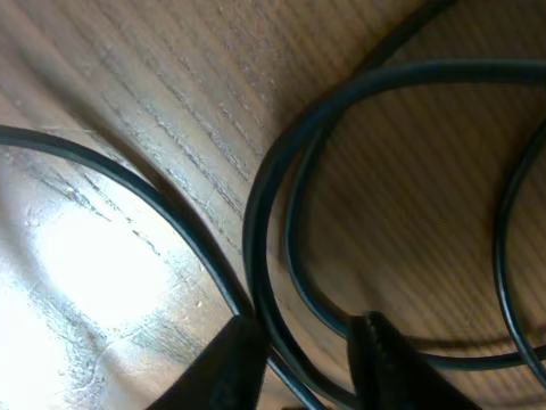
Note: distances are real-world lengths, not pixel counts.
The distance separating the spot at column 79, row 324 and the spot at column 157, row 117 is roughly 7.0 cm.
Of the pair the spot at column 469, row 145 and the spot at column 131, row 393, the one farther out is the spot at column 131, row 393.
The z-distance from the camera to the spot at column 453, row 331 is 12.8 cm.
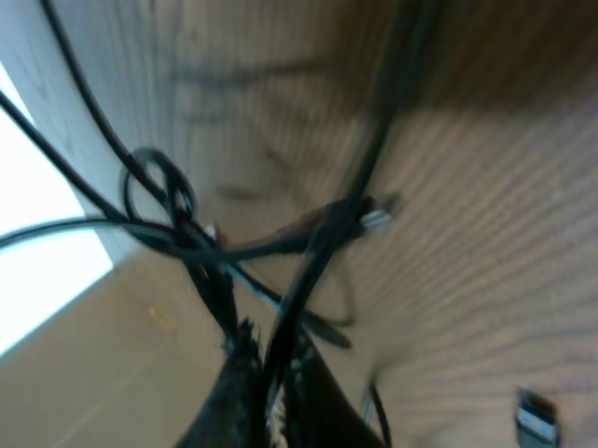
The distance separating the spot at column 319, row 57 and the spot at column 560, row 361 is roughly 12.2 cm.
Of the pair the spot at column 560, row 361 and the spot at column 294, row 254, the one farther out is the spot at column 294, row 254.
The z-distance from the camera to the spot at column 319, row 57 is 12.3 cm.
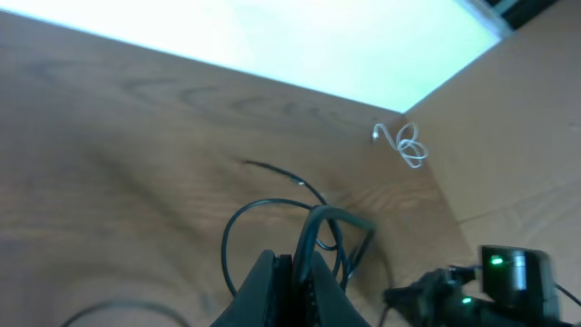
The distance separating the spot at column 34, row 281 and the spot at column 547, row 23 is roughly 114.6 cm.
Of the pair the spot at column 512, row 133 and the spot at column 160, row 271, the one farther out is the spot at column 512, row 133.
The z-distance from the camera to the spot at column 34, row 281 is 30.4 cm.
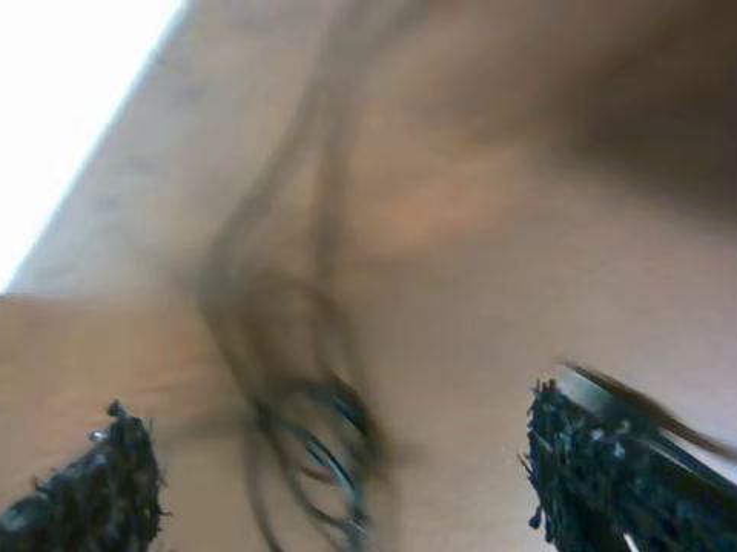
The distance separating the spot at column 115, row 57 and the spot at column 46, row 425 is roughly 50.0 cm.
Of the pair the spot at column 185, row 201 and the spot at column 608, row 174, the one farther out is the spot at column 185, row 201.
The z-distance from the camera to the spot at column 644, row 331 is 21.0 cm.
